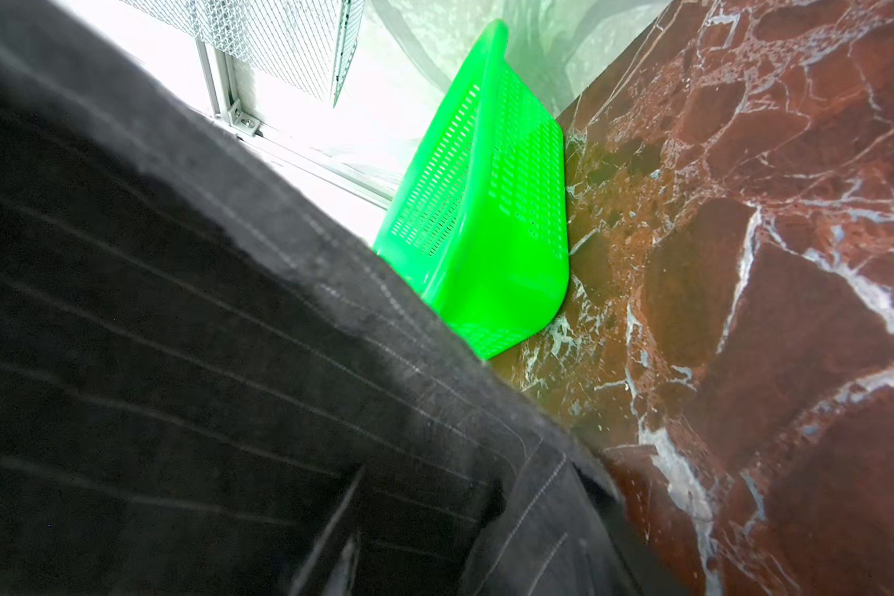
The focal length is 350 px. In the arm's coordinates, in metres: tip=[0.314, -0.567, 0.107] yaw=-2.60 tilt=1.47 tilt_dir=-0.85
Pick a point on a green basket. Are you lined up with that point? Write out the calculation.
Green basket: at (472, 238)
Spot straight below the gripper: (691, 543)
Gap right in the picture ≈ 0.011 m, after correcting for the viewing angle (in raw pixels, the point is left of the landing spot)
Gap up in the picture ≈ 0.100 m
Picture right, in the arm's axes = (cos(yaw), sin(yaw)) = (cos(-2.60), sin(-2.60)) = (-0.857, -0.516)
Picture up, in the arm's axes = (-sin(yaw), cos(yaw)) = (0.516, -0.857)
Move = gap right × picture right + gap up × picture up = 0.011 × (-0.857, -0.516) + 0.100 × (0.516, -0.857) = (0.042, -0.091) m
Target = tip + move = (0.314, -0.567) + (0.042, -0.091) = (0.356, -0.658) m
Length of the move = √(0.042² + (-0.091)²) = 0.100 m
Lined up (within 0.02 m)? 0.100 ≥ 0.02, so no
